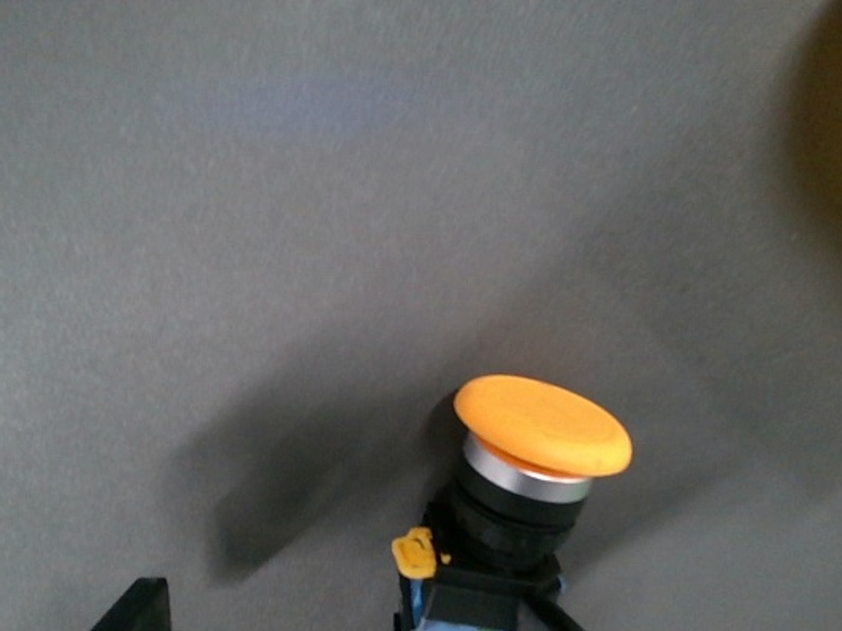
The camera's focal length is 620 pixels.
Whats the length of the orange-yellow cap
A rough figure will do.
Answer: about 0.04m
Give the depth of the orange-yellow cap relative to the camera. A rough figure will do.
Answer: about 0.13m
